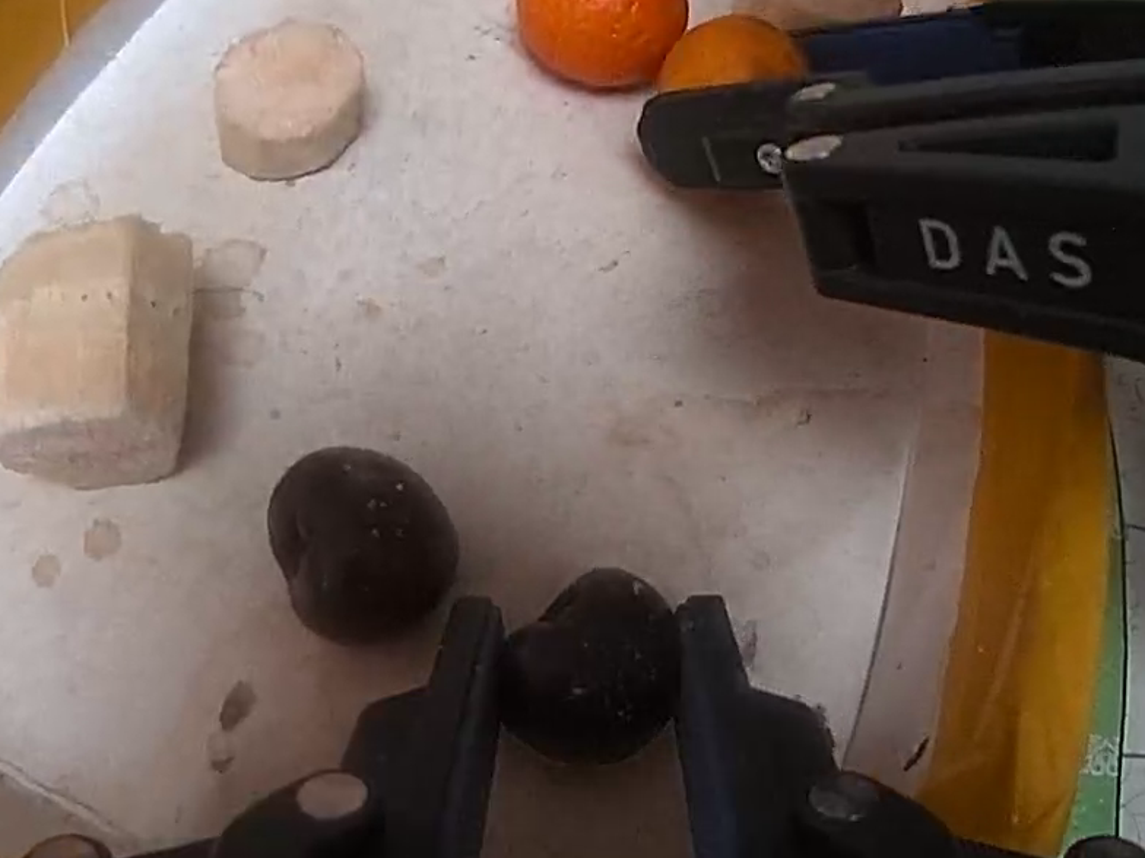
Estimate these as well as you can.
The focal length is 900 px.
<question>The dark round fruit at (364, 543) less wide than 1.1 centimeters? Yes or no?</question>
<answer>No.</answer>
